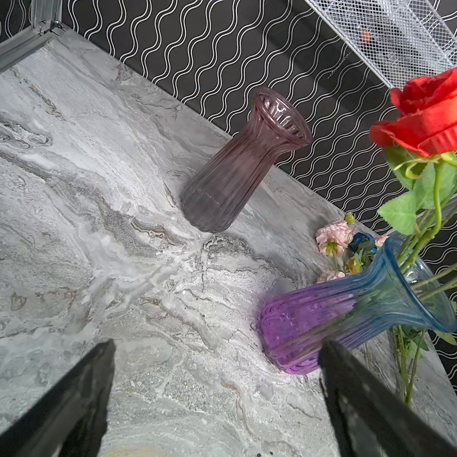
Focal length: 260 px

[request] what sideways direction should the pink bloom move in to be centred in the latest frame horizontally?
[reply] left
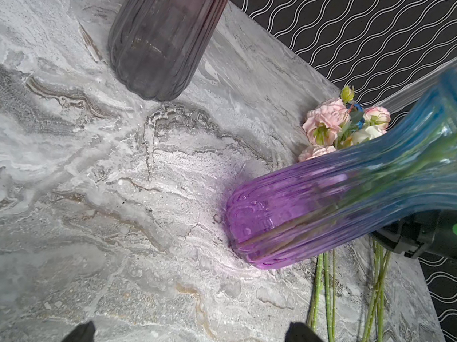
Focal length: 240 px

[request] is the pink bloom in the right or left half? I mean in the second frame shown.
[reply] right
